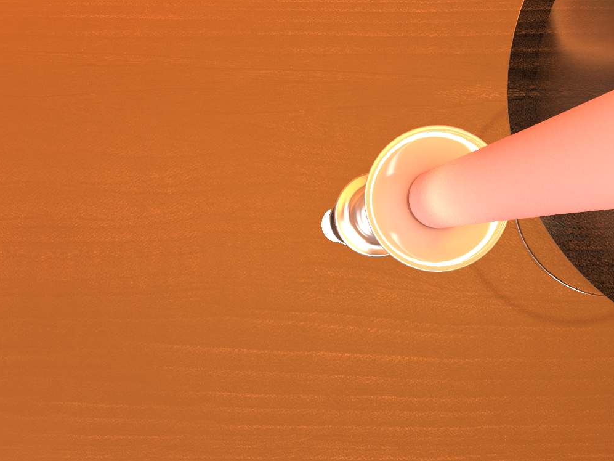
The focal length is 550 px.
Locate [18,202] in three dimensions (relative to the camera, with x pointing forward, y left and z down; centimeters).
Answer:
(28, 15, -1)

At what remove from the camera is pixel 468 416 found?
28 centimetres

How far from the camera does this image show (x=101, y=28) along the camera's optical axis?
28 centimetres

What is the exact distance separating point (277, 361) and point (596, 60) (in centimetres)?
23

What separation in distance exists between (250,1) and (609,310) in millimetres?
244

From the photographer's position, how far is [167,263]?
0.93ft

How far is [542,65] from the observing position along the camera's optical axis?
282 millimetres

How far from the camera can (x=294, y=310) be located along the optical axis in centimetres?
28

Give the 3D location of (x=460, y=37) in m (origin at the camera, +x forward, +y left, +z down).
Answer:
(0.28, -0.08, -0.10)

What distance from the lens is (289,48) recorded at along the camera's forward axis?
0.93 feet

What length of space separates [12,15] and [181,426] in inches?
9.0

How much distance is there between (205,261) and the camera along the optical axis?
282mm

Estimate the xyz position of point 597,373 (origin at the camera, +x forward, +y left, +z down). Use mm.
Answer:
(281, -150, 74)

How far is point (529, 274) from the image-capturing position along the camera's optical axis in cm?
28

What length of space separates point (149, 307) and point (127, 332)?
2 centimetres

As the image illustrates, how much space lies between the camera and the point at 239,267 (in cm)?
28

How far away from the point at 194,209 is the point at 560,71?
0.20m

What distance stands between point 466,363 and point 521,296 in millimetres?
45
